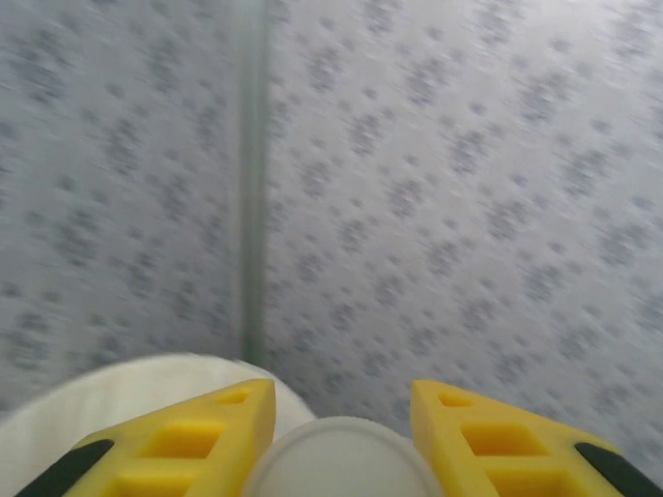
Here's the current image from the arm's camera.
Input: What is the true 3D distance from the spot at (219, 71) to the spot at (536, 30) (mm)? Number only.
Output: 322
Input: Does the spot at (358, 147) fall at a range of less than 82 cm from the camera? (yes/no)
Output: Yes
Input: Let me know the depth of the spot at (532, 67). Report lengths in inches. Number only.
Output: 15.2
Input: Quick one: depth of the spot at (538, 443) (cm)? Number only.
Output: 6.4
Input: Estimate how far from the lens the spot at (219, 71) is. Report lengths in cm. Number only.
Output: 44.3
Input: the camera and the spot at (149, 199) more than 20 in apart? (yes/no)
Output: No
